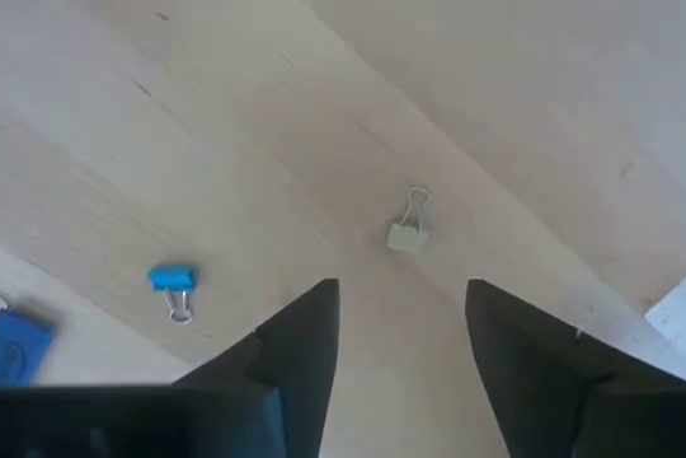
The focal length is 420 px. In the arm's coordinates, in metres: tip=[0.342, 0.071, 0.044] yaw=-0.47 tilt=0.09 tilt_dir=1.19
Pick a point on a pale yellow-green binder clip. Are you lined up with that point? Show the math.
Pale yellow-green binder clip: at (407, 233)
Where the gripper would land: (404, 241)
Gap right in the picture ≈ 0.000 m
Gap up in the picture ≈ 0.004 m
Picture right, in the arm's axes = (cos(yaw), sin(yaw)) = (cos(-0.47), sin(-0.47)) = (0.892, -0.453)
Picture up, in the arm's axes = (-sin(yaw), cos(yaw)) = (0.453, 0.892)
Move = gap right × picture right + gap up × picture up = 0.000 × (0.892, -0.453) + 0.004 × (0.453, 0.892) = (0.002, 0.004) m
Target = tip + move = (0.342, 0.071) + (0.002, 0.004) = (0.344, 0.075) m
Distance to move = √(0.002² + 0.004²) = 0.004 m
Lined up (within 0.02 m)? 0.004 < 0.02, so yes
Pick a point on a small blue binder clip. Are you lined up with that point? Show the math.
Small blue binder clip: at (173, 279)
Where the gripper would land: (404, 241)
Gap right in the picture ≈ -0.089 m
Gap up in the picture ≈ -0.014 m
Picture right, in the arm's axes = (cos(yaw), sin(yaw)) = (cos(-0.47), sin(-0.47)) = (0.892, -0.453)
Picture up, in the arm's axes = (-sin(yaw), cos(yaw)) = (0.453, 0.892)
Move = gap right × picture right + gap up × picture up = -0.089 × (0.892, -0.453) + (-0.014) × (0.453, 0.892) = (-0.086, 0.028) m
Target = tip + move = (0.342, 0.071) + (-0.086, 0.028) = (0.256, 0.099) m
Distance to move = √((-0.086)² + 0.028²) = 0.090 m
Lined up (within 0.02 m)? 0.090 ≥ 0.02, so no
